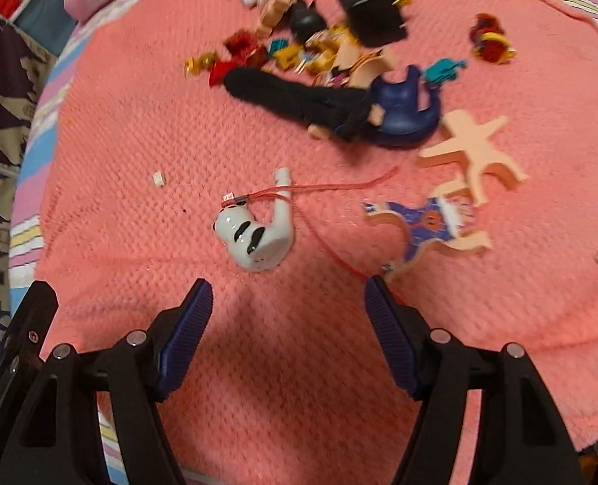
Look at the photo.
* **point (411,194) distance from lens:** 16.1cm
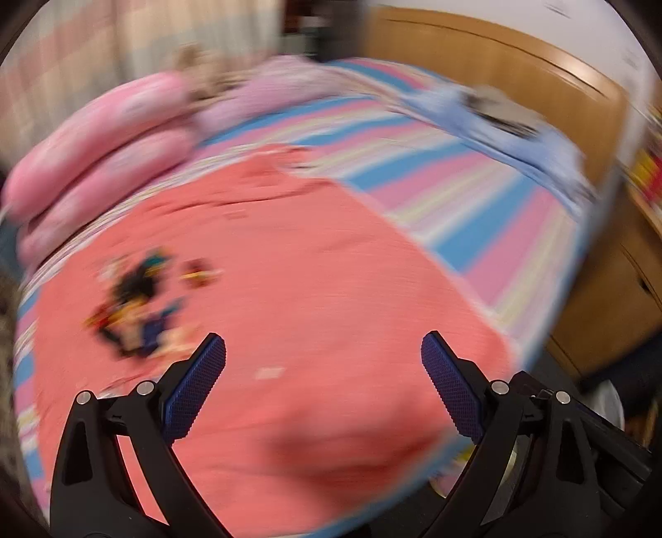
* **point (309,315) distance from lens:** 32.0cm
